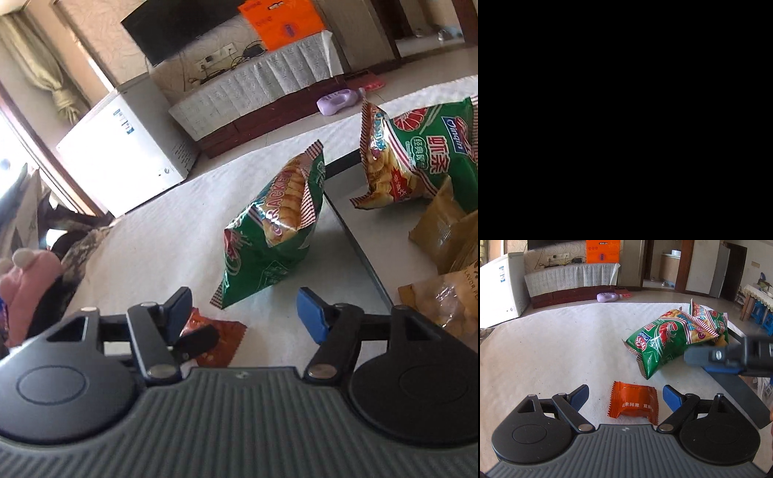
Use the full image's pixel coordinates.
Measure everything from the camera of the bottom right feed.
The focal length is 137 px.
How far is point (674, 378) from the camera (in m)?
0.218
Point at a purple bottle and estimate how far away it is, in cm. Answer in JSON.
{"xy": [608, 296], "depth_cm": 161.6}
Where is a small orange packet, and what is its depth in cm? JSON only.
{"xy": [633, 402], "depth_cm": 15.7}
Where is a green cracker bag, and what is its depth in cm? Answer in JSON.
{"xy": [663, 342], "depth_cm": 19.4}
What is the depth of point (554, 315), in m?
0.356
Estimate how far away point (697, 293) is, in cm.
255.8
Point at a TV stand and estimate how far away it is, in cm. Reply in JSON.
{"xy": [572, 282], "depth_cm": 145.0}
